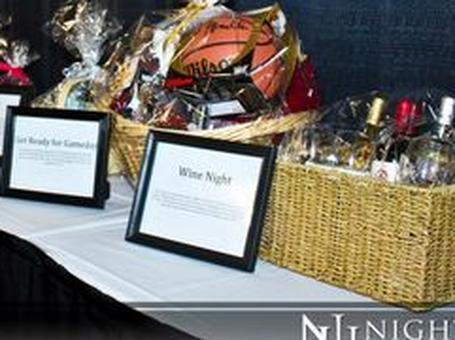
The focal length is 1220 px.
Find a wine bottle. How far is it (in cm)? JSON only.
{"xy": [435, 150], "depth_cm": 225.5}
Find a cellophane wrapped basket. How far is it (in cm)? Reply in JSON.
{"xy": [204, 65], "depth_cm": 277.4}
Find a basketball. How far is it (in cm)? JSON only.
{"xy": [233, 51], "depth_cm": 276.2}
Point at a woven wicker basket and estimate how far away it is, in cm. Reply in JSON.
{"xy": [382, 237], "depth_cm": 223.7}
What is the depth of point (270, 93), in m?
2.755
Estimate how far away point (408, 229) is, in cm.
219.0
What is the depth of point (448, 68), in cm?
284.1
